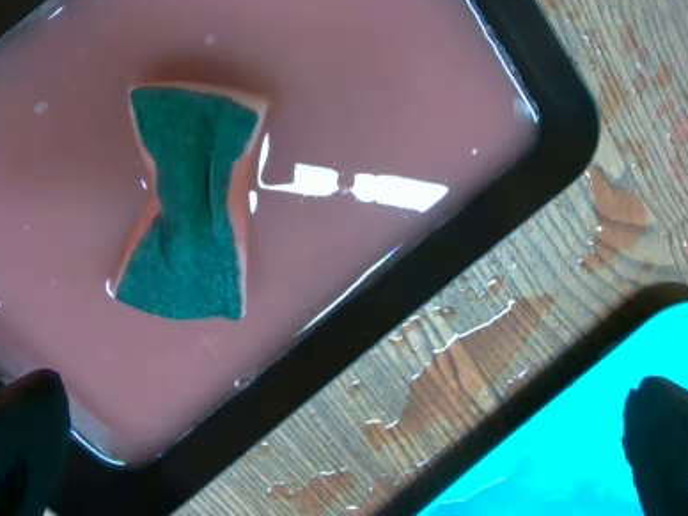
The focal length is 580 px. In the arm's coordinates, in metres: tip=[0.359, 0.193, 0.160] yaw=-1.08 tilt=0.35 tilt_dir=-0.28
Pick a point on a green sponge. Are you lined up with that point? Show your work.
Green sponge: pixel (181, 279)
Spot straight below the gripper: (253, 201)
Error right in the picture ≈ -0.029 m
Error up in the picture ≈ -0.025 m
Picture right, in the arm's axes = (cos(yaw), sin(yaw)) = (cos(-1.08), sin(-1.08)) = (0.471, -0.882)
Picture up, in the arm's axes = (-sin(yaw), cos(yaw)) = (0.882, 0.471)
Move = error right × picture right + error up × picture up = -0.029 × (0.471, -0.882) + (-0.025) × (0.882, 0.471) = (-0.036, 0.014) m
Target = tip + move = (0.359, 0.193) + (-0.036, 0.014) = (0.323, 0.207) m
Length of the move = √((-0.036)² + 0.014²) = 0.039 m
Lined up (within 0.02 m)? 0.039 ≥ 0.02, so no
